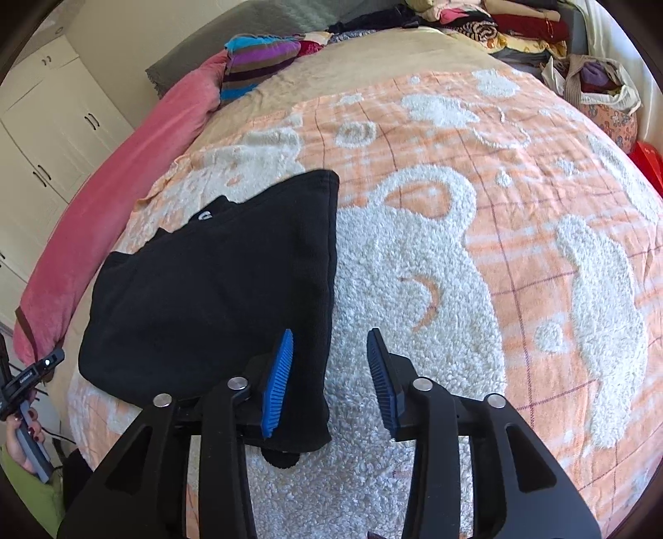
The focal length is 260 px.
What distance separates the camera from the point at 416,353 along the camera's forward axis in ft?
0.46

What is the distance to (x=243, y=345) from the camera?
0.516ft

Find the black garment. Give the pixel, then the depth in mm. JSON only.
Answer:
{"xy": [215, 290], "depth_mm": 184}

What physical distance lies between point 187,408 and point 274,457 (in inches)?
3.82

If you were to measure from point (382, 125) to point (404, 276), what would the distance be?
0.22 metres

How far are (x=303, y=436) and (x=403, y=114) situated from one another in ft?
1.23

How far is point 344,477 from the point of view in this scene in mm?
110

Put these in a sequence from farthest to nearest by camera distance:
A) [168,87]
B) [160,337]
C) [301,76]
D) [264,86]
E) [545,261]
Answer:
[168,87] > [264,86] > [301,76] > [160,337] > [545,261]

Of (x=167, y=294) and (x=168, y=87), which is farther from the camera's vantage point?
(x=168, y=87)

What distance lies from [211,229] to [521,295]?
268mm

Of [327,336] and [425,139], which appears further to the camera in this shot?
[425,139]

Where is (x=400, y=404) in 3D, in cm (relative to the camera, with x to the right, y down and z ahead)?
(2.3, 4.2, 7.0)

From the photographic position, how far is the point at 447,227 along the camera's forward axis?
17.9cm

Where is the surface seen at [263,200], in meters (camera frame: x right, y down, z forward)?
(-0.060, -0.065, 0.220)

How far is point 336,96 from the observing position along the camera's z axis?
0.42 meters

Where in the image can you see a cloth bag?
(601, 95)

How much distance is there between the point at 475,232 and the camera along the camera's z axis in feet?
0.55

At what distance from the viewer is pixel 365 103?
1.173ft

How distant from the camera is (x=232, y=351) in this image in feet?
0.52
